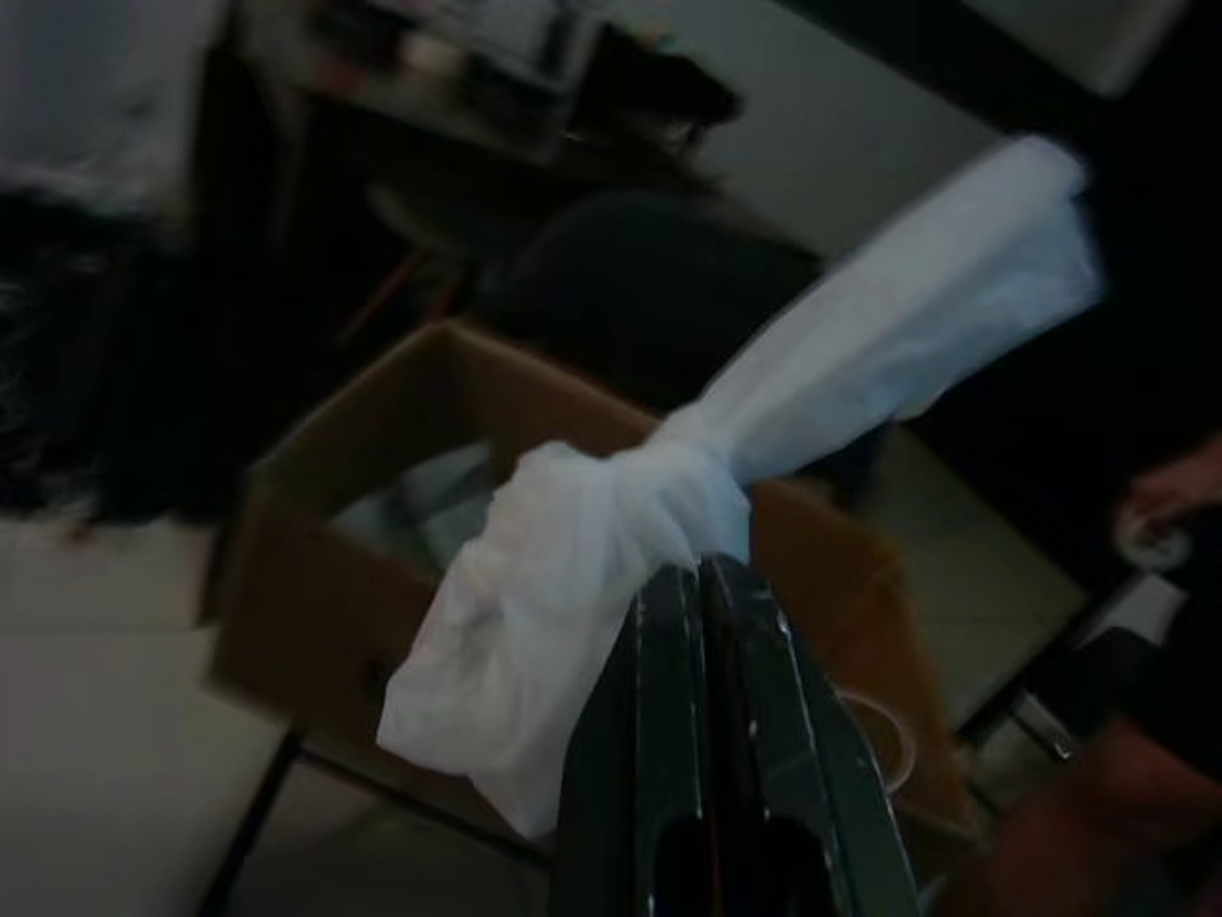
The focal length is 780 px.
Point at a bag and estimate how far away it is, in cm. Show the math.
Pixel: (631, 535)
Endpoints: (413, 762), (1056, 142)
Size in the image = √((1056 - 413)² + (762 - 142)²) = 893 px
Actual size ≈ 13.9 cm
Depth = focal length · actual size / size in the image = 780 · 13.9 / 893 = 12.1 cm
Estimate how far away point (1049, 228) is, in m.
0.115
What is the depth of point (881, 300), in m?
0.120
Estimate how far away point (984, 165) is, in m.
0.121
